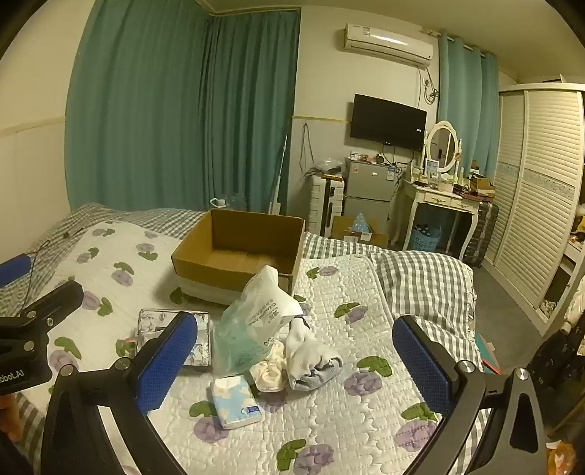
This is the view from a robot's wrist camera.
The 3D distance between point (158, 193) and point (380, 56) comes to 2.34 m.
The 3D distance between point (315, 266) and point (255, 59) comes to 2.30 m.
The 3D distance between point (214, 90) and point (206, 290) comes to 2.31 m.
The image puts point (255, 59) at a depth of 1.83 m.
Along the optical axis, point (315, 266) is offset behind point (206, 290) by 0.16 m.
